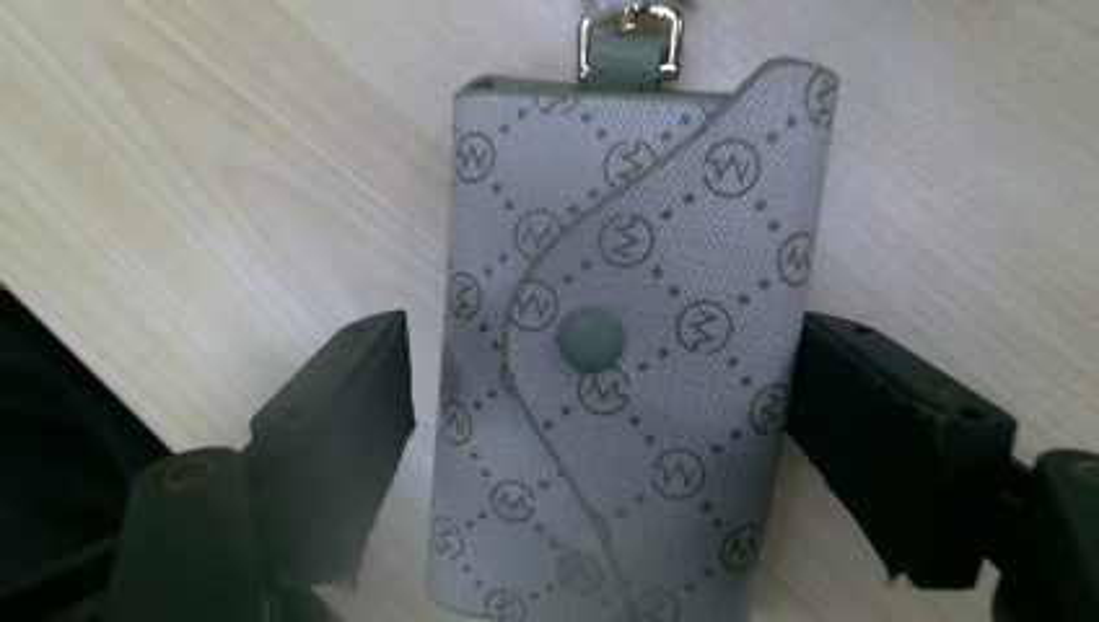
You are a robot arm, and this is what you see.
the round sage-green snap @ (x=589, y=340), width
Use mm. The width across the round sage-green snap @ (x=589, y=340) works out to 10 mm.
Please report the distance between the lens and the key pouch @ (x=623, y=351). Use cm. The key pouch @ (x=623, y=351) is at a depth of 8.9 cm.
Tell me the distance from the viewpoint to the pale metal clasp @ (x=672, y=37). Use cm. From the lens, the pale metal clasp @ (x=672, y=37) is about 9.9 cm away.
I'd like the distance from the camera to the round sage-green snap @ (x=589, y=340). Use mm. The round sage-green snap @ (x=589, y=340) appears at a camera distance of 88 mm.
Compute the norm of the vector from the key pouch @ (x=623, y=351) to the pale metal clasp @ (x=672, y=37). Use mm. The distance of the key pouch @ (x=623, y=351) from the pale metal clasp @ (x=672, y=37) is about 56 mm.
